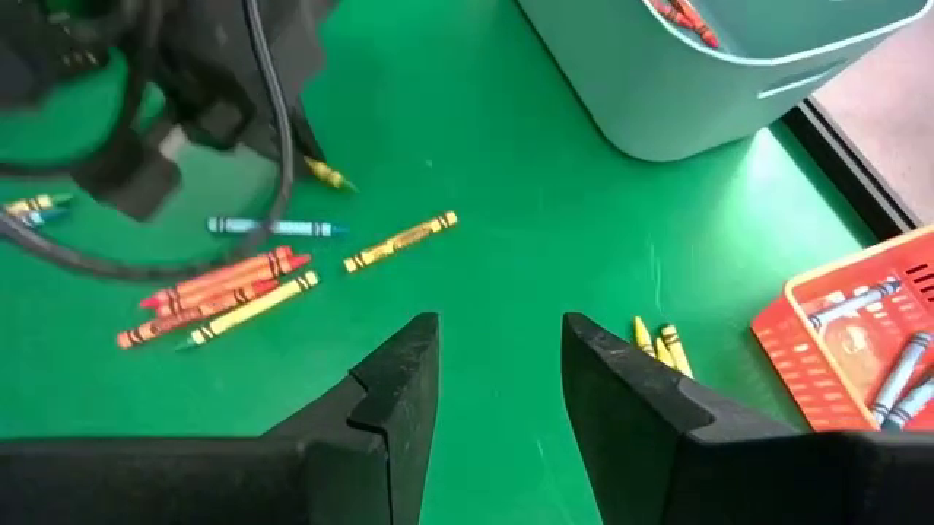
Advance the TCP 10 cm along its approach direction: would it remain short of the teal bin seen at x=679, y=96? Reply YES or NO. YES.
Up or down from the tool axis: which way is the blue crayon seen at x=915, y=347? Down.
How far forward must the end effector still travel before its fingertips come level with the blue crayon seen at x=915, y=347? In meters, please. 0.168 m.
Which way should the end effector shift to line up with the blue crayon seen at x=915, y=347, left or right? Right.
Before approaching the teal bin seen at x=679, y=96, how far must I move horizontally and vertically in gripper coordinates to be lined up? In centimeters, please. Right 11.4 cm, up 4.7 cm.
